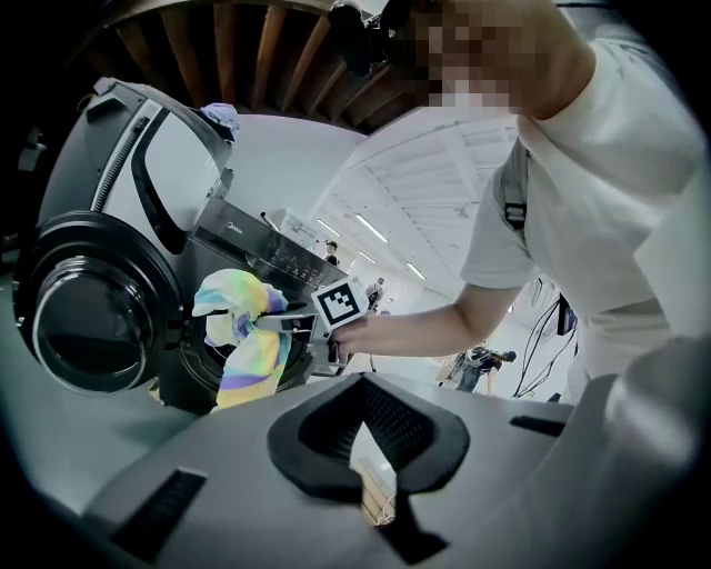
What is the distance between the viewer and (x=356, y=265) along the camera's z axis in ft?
19.04

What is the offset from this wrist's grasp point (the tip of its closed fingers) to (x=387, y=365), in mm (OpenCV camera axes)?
(562, 1432, 3029)

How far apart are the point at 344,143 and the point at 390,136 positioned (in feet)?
1.82

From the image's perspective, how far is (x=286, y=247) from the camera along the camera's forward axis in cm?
46.1

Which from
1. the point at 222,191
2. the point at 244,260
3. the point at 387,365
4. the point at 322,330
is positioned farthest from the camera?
the point at 387,365

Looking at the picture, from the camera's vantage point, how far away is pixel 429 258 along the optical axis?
169.94 inches

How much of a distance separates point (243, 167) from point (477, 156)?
229.7 cm

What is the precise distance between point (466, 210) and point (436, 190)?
2.034 ft

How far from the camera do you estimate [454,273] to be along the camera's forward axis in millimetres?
4345

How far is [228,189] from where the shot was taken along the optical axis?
41.33 inches

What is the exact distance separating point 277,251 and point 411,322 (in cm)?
40.4

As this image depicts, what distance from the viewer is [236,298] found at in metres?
0.23

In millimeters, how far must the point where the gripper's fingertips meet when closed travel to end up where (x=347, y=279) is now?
161

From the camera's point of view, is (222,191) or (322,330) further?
(222,191)

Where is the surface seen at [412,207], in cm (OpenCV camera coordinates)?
(98.8, -151.0, 279.3)

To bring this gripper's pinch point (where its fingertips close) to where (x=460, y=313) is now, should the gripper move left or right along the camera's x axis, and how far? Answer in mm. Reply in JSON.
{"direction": "right", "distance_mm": 177}

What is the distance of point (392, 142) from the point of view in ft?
4.71

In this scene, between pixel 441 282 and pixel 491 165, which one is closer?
pixel 491 165

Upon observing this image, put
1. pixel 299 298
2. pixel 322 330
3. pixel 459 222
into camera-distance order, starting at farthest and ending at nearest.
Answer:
1. pixel 459 222
2. pixel 299 298
3. pixel 322 330

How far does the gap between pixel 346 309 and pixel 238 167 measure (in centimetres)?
184.7

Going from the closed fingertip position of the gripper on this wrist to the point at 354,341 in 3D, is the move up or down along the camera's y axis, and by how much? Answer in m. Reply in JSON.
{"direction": "down", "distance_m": 0.036}

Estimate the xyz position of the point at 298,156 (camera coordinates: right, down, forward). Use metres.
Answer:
(-0.622, -1.392, 1.414)

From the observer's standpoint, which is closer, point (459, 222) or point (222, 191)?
point (222, 191)

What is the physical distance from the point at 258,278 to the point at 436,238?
3650 millimetres

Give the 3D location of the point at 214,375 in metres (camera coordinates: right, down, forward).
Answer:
(-0.518, 0.307, 0.458)

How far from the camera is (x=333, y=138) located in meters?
1.50

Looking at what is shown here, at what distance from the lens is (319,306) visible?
0.25 m
